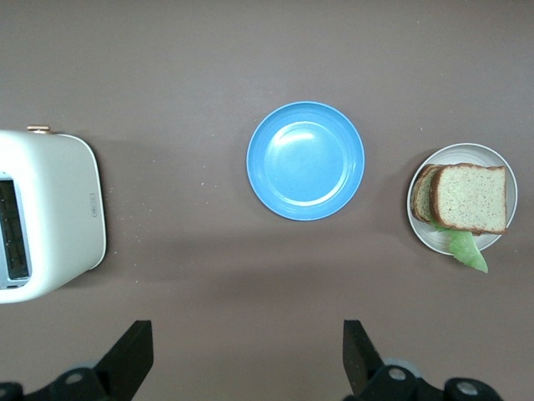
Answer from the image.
**Question:** Sighting down the gripper, is the blue plate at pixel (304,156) within 2 inches of that line?
**Answer:** No

**Question:** How far in front of the end effector tip, along its axis, is the blue plate? Answer in inches. Number only.
**Answer:** 15.8

**Question:** To aim at the toaster, where should the TCP go, across and up or down? Answer in inches.
**Answer:** left by 10.7, then up by 0.2

